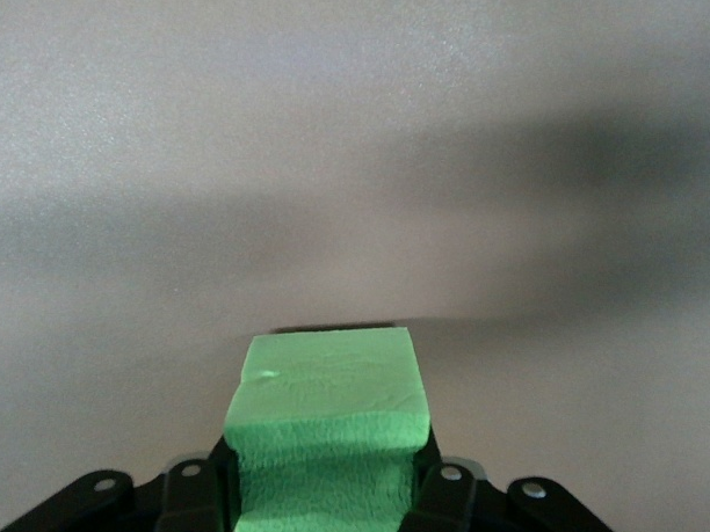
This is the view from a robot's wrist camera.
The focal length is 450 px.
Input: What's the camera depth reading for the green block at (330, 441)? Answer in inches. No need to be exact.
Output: ~5 in
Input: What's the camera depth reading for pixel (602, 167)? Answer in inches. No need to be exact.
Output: ~7 in
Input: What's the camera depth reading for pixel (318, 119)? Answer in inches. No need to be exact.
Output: ~6 in
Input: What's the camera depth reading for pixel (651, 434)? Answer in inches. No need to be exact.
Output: ~8 in
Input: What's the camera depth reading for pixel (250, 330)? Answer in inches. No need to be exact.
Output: ~7 in
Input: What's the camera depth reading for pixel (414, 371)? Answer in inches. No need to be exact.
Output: ~6 in
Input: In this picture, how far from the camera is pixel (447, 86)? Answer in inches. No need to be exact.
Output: ~6 in
